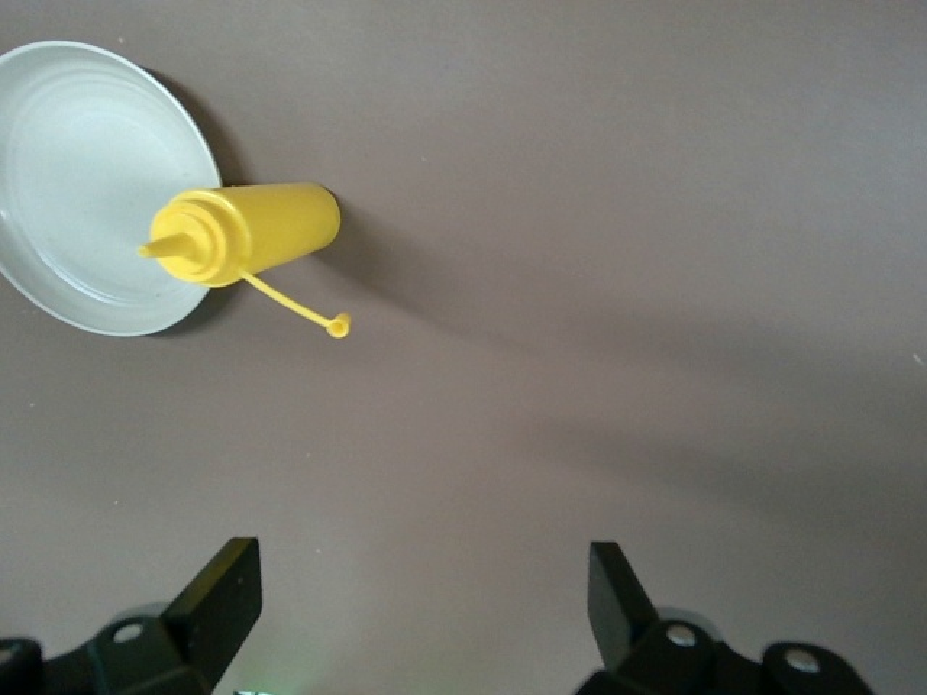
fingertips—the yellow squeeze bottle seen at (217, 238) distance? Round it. 7in
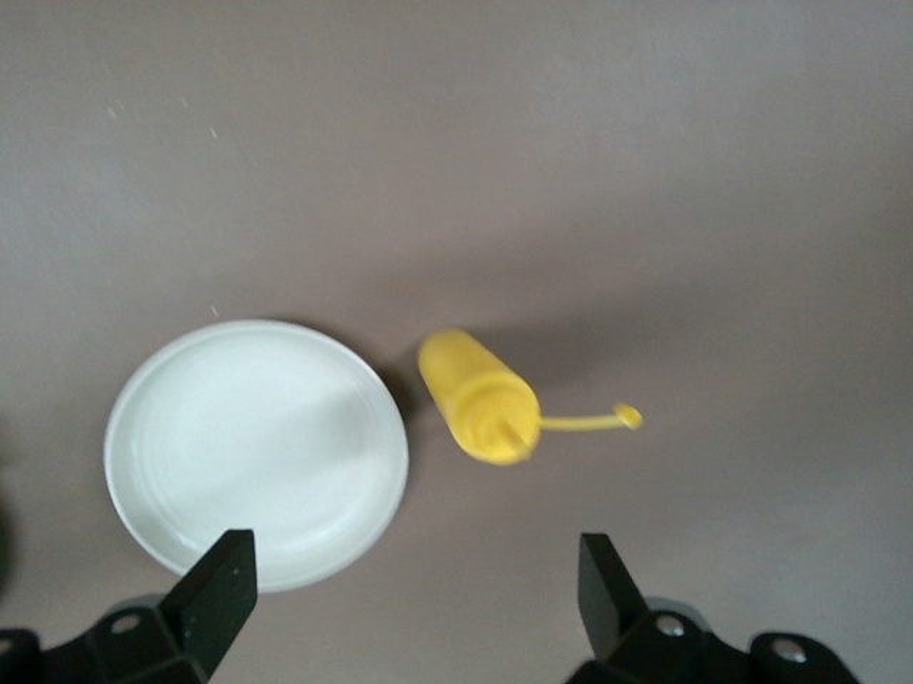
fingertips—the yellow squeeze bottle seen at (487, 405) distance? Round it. 6in
